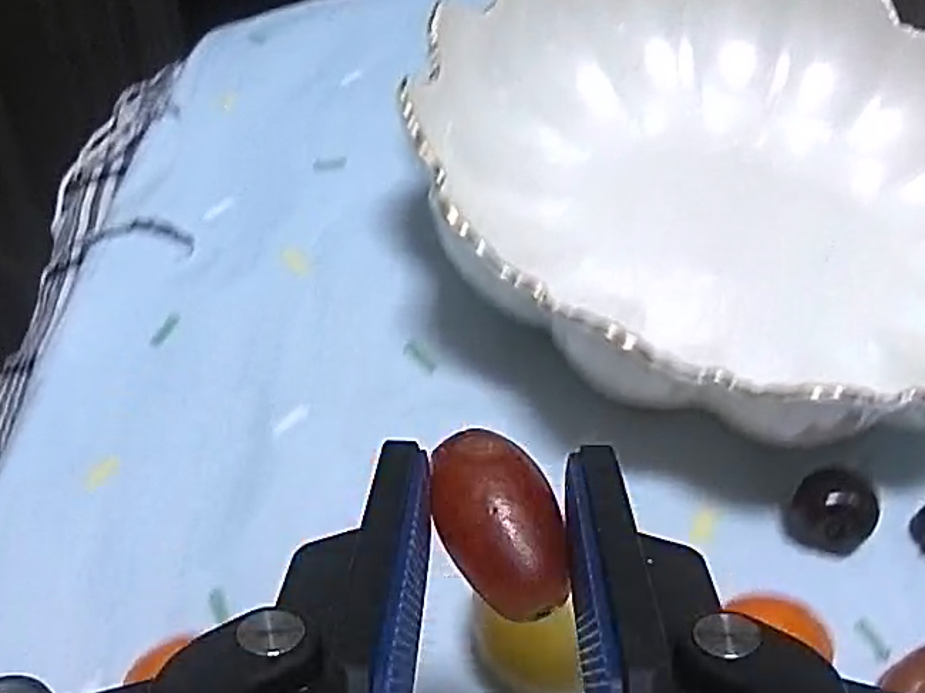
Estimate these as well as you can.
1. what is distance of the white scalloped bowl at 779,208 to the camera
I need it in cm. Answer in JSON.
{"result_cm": 35.6}
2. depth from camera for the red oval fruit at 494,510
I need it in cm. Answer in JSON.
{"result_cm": 11.0}
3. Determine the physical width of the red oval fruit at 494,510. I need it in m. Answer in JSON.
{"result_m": 0.016}
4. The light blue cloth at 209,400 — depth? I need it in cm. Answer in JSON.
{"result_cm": 27.6}
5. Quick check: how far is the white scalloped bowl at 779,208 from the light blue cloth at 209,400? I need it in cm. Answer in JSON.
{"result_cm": 23.8}
